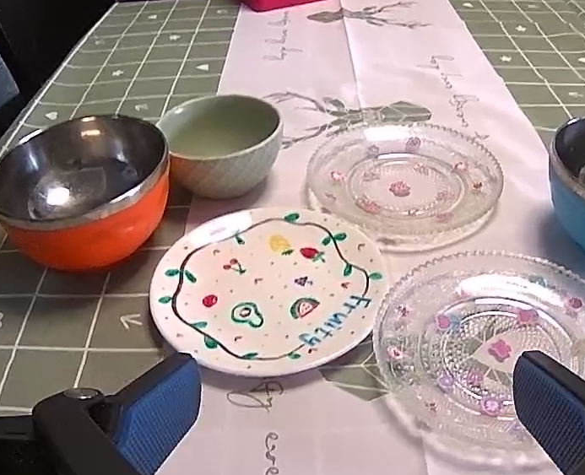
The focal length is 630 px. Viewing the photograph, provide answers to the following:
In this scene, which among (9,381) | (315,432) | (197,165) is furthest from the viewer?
(197,165)

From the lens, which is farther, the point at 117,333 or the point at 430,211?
the point at 430,211

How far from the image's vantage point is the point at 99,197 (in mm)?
433

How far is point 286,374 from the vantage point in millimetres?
336

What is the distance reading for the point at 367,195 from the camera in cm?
47.5

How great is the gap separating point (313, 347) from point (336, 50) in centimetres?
44.3

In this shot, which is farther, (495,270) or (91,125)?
(91,125)

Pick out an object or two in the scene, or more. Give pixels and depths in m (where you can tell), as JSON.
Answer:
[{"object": "orange bowl", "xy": [81, 194]}, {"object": "tabletop", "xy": [565, 46], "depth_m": 0.694}, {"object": "pale runner", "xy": [396, 46], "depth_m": 0.705}, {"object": "green bowl", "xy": [224, 145]}, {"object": "white plate", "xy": [267, 301], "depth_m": 0.388}]

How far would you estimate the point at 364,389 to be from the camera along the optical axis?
0.338 m

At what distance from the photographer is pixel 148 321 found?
388mm

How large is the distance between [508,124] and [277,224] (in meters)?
0.253

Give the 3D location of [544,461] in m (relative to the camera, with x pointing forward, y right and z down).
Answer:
(0.290, 0.126, 0.116)

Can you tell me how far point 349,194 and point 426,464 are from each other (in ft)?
0.758

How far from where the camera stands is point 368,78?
636 millimetres

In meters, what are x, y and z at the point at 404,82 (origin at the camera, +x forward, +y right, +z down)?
(0.627, 0.114, -0.160)

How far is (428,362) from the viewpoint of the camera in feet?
1.141

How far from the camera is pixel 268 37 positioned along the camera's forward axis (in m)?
0.744

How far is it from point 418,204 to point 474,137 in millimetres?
117
